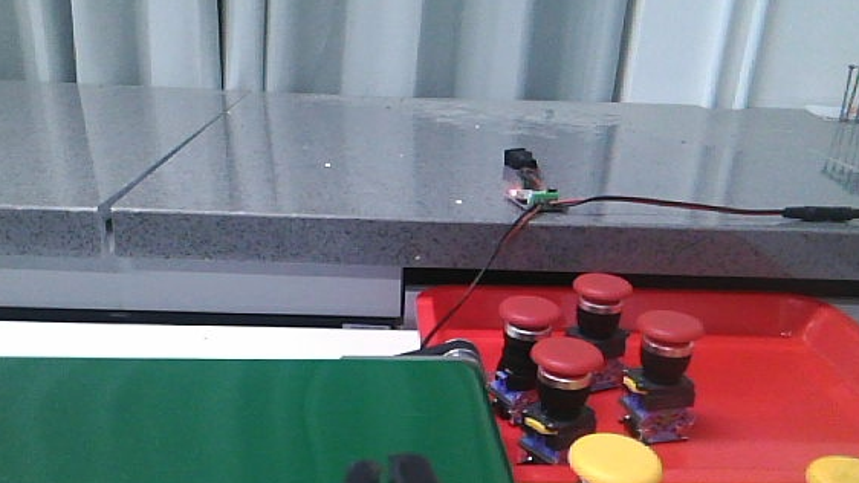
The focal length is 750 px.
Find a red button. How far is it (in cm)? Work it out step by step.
Pixel: (526, 312)
Opposite edges: (498, 308), (557, 317)
Size in the image = √((557 - 498)² + (317 - 308)²) = 60 px
Actual size ≈ 3.5 cm
Distance from the camera = focal length × actual size / size in the image = 750 × 3.5 / 60 = 43.8 cm
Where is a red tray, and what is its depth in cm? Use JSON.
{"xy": [783, 367], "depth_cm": 55.5}
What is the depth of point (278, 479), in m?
0.316
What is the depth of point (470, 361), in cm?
41.3
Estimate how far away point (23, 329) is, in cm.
59.1
